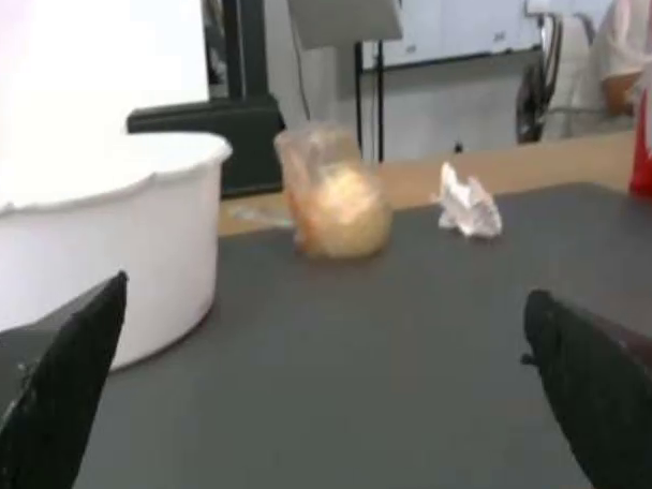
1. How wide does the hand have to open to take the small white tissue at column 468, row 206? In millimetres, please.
50 millimetres
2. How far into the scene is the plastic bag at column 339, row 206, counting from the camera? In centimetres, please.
44.4 centimetres
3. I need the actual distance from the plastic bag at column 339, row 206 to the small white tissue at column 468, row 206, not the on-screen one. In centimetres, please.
12.5 centimetres
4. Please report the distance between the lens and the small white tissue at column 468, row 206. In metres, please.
0.475 metres
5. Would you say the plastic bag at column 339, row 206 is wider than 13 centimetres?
No
